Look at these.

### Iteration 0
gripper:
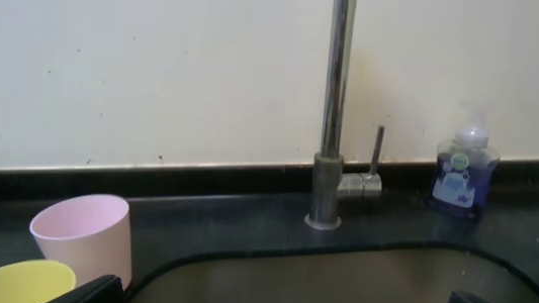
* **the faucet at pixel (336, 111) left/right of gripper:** Right.

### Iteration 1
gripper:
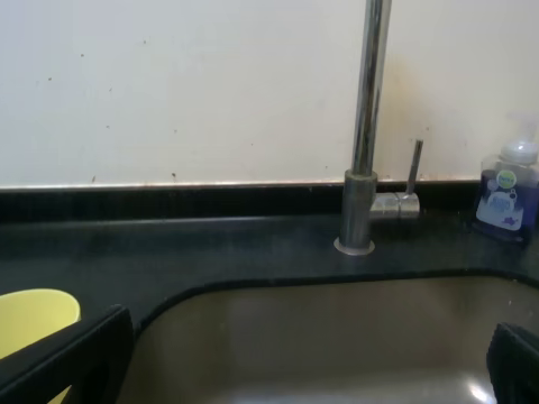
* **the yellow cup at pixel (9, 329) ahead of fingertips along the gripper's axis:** 97 millimetres.
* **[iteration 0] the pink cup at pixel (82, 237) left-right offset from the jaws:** Left by 167 millimetres.
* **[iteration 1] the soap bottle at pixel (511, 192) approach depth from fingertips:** 343 millimetres.
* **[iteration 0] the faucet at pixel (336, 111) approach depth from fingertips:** 310 millimetres.
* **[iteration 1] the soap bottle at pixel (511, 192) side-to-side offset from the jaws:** Right by 243 millimetres.
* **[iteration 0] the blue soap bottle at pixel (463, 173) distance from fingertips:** 438 millimetres.
